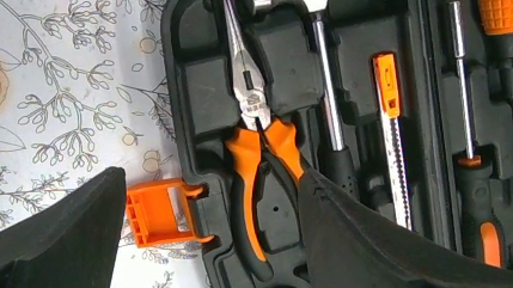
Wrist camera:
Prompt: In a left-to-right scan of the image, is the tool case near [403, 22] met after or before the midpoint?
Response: after

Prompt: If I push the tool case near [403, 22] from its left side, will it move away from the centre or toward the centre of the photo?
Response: away from the centre

